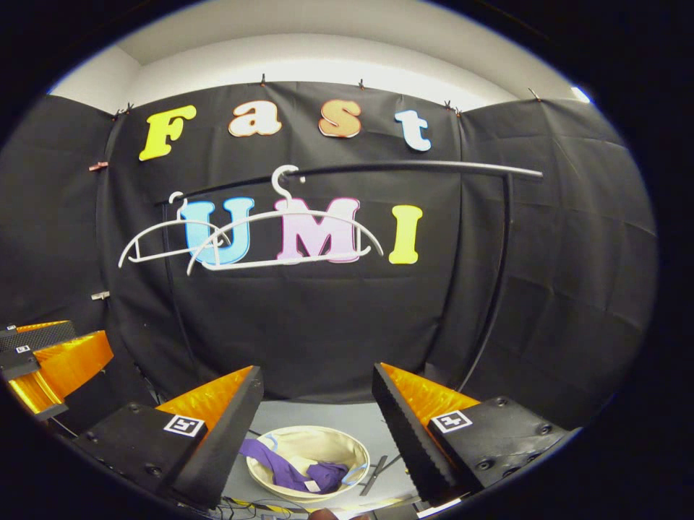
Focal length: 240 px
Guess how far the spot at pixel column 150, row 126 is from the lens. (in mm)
About 570 mm.
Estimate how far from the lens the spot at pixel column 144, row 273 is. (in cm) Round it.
71 cm.
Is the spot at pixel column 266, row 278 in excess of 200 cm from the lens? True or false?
False.
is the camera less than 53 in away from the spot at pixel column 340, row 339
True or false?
True.
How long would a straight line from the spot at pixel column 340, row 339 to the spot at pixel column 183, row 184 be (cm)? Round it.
Roughly 105 cm.
